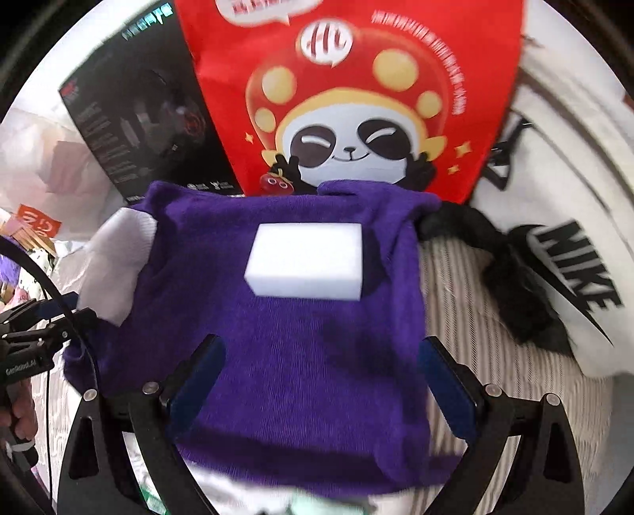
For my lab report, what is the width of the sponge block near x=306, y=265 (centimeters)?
Approximately 5.7 centimeters.
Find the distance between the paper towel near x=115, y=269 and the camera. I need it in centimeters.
Approximately 17.4 centimeters.
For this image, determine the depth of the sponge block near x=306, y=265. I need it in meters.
Approximately 0.164 meters.
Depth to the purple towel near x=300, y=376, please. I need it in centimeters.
Approximately 15.8 centimeters.
